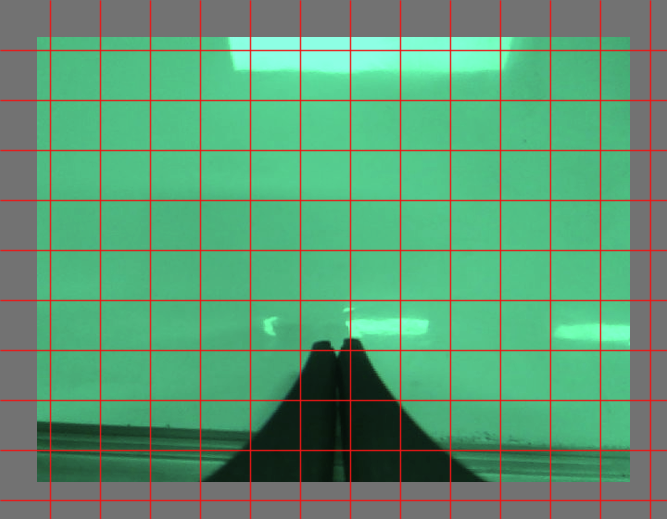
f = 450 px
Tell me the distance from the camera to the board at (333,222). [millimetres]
~148 mm

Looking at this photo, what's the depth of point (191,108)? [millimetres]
~148 mm

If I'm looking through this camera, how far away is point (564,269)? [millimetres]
~151 mm

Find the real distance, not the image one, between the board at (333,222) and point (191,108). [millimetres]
~59 mm

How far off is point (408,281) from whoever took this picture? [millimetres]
~148 mm

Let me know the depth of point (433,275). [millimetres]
~149 mm

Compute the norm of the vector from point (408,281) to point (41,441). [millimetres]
~123 mm

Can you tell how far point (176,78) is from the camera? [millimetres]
~148 mm

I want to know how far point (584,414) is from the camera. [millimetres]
~148 mm

